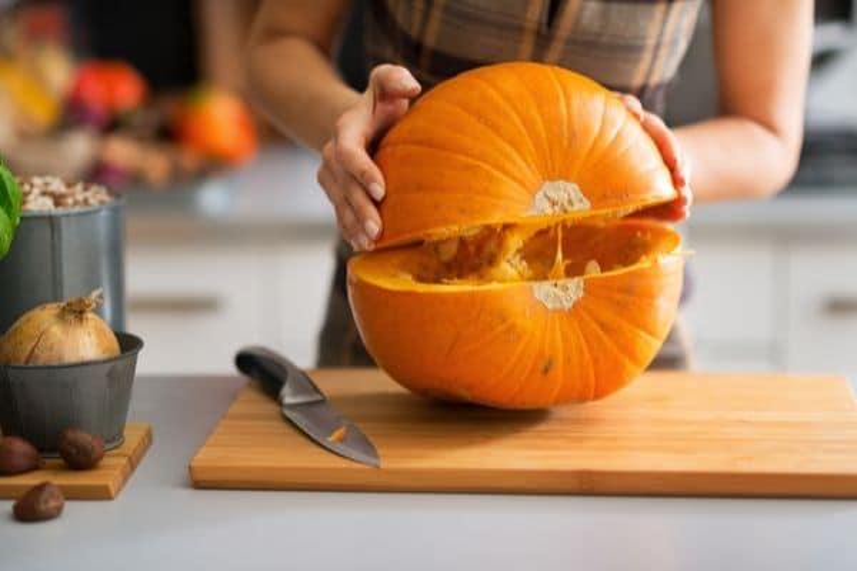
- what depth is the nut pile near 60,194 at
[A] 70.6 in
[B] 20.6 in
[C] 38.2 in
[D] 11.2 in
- A
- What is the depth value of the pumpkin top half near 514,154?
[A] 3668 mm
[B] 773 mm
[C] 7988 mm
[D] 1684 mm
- D
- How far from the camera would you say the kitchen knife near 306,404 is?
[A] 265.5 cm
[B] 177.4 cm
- B
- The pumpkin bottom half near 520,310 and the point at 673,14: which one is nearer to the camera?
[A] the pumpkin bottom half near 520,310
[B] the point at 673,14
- A
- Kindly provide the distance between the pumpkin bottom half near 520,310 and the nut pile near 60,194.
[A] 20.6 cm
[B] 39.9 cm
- B
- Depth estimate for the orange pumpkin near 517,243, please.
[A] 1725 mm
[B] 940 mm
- A
